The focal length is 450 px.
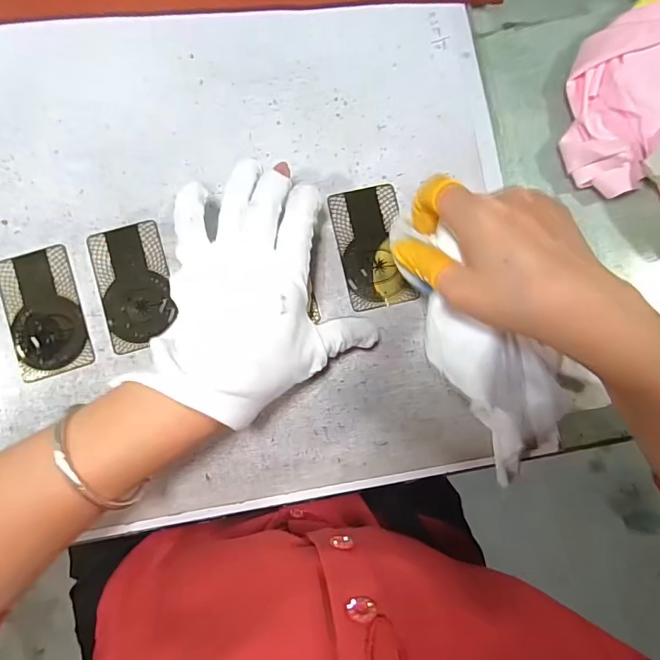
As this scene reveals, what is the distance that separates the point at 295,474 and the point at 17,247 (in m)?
0.247

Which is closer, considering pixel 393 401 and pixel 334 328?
pixel 334 328

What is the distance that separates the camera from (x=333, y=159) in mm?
326

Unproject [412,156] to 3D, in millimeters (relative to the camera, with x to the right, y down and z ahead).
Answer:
(60, -127, 330)

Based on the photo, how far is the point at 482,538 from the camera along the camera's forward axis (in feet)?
3.169

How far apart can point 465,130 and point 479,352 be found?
0.176 meters

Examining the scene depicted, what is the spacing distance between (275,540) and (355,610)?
2.91 inches

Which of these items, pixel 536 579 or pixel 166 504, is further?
pixel 536 579

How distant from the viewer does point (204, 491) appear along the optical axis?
29.7 centimetres

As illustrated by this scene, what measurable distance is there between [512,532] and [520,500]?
68 mm

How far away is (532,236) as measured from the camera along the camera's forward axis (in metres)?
0.216

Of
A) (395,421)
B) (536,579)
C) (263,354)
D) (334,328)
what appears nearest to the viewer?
(263,354)

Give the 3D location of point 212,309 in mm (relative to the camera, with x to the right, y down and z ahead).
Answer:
(-65, -12, 248)

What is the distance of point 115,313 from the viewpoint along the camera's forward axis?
1.012ft

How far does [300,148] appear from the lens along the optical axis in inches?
12.86

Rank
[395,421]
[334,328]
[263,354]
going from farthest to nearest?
1. [395,421]
2. [334,328]
3. [263,354]

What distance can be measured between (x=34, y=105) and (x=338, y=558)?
362mm

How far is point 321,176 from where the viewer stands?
325 mm

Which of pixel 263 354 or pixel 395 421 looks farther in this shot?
pixel 395 421

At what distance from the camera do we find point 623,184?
324mm

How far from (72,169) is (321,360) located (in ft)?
0.744

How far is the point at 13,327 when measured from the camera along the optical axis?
0.998ft

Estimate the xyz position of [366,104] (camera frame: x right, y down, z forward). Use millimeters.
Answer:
(27, -166, 330)
